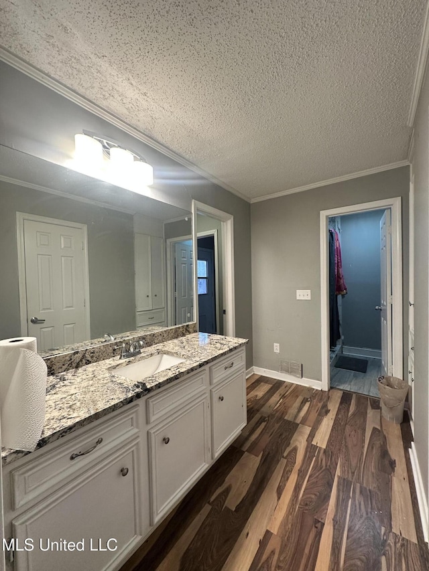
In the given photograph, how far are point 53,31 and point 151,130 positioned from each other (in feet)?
2.46

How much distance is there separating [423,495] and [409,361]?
3.60ft

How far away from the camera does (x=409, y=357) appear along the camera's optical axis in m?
2.13

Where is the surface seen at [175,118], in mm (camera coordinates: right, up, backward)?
(-275, 1175, -1618)

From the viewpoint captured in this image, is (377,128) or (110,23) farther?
(377,128)

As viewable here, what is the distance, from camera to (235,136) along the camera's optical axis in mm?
1816

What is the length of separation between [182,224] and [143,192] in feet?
1.47

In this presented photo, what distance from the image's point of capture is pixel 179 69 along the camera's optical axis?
123 centimetres

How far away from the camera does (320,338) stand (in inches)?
107

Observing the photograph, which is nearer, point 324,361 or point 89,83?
point 89,83

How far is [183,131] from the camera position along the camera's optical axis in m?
1.76

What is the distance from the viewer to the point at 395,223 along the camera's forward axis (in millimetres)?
2293

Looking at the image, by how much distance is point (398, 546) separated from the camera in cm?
113

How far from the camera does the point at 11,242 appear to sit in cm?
116

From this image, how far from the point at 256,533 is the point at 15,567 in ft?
3.49

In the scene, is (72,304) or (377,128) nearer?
(72,304)

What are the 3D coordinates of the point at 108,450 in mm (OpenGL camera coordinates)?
(-435, -679, -950)

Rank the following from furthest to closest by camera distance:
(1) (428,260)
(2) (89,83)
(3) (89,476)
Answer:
(2) (89,83)
(1) (428,260)
(3) (89,476)

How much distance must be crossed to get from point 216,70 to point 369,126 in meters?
1.24

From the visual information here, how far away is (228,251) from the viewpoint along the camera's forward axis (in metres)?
2.85

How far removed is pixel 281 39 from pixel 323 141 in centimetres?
99

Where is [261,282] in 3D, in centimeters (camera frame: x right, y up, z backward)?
(65, 5, -317)

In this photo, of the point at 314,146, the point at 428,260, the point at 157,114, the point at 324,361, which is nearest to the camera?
the point at 428,260
